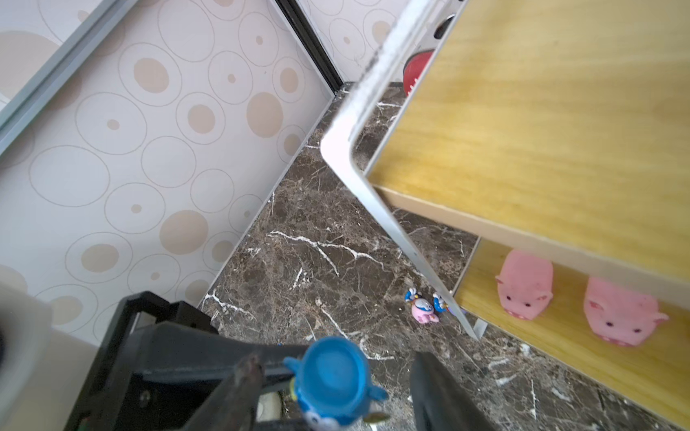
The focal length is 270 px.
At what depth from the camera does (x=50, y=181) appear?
1.499 feet

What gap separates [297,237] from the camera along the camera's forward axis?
1.918 feet

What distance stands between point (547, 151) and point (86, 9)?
664 millimetres

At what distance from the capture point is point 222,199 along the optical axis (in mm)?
682

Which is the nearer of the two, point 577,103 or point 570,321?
point 577,103

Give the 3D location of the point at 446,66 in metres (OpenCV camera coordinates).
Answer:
(0.038, -0.053, 0.104)

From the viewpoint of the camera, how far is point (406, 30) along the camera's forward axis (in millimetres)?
85

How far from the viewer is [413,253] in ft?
0.444

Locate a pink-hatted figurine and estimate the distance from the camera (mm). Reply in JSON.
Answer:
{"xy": [422, 312], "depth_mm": 369}

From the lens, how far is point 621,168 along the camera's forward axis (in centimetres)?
6.2

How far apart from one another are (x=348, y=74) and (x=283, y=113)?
21.1 cm

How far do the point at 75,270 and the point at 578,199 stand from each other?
0.743m

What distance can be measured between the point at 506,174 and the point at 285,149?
2.437 ft

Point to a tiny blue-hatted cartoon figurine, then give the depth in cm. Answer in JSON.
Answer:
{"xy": [335, 385], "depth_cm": 9.2}

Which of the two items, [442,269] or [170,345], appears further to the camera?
[442,269]

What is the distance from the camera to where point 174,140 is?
571 mm

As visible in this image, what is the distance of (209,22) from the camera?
554 mm

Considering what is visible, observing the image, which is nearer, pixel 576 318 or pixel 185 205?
pixel 576 318

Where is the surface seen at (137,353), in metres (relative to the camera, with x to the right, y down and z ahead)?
(-0.087, 0.054, 0.112)
